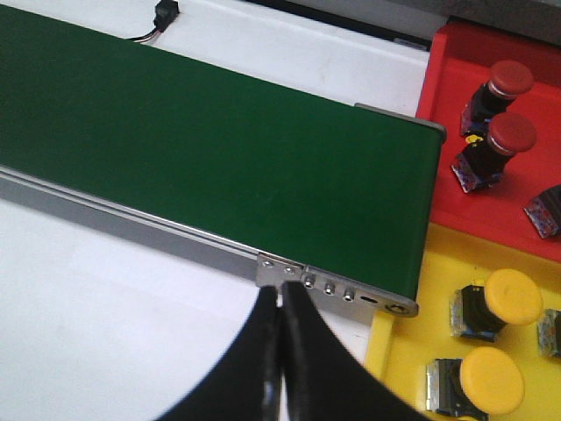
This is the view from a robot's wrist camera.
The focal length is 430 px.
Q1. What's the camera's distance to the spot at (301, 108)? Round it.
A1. About 36cm.

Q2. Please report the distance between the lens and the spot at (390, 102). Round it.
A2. Depth: 46cm.

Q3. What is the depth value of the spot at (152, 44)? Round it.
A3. 48cm from the camera.

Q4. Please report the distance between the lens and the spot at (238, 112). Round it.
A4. Estimated at 35cm.

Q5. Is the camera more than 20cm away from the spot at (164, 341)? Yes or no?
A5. yes

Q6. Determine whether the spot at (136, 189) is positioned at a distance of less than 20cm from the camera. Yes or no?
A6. no

